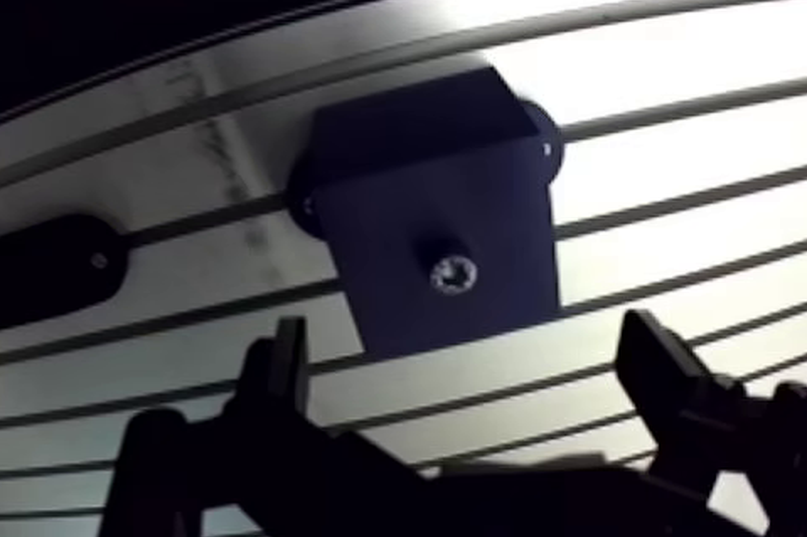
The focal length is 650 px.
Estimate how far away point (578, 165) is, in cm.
27.4
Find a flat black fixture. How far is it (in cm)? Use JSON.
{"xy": [37, 270], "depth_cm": 28.0}
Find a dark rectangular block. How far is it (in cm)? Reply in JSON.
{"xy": [400, 169], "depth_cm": 19.6}
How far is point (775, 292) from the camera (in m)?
0.319
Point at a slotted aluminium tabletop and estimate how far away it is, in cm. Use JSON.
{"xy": [720, 83], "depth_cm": 24.9}
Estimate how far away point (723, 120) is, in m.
0.261
